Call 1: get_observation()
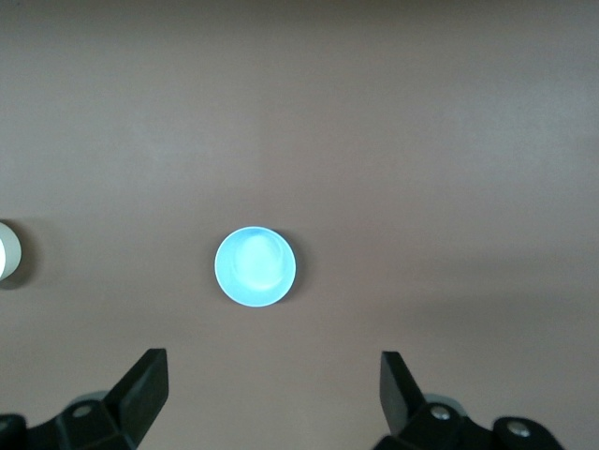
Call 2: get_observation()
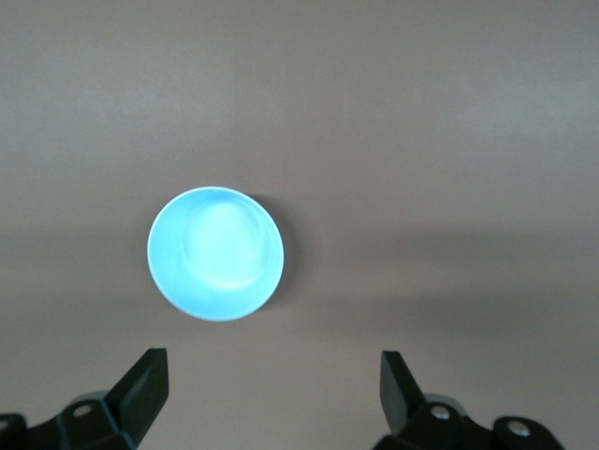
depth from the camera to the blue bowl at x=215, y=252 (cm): 35.8
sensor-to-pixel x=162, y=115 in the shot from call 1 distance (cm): 56.0
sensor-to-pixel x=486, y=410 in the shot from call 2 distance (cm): 37.8
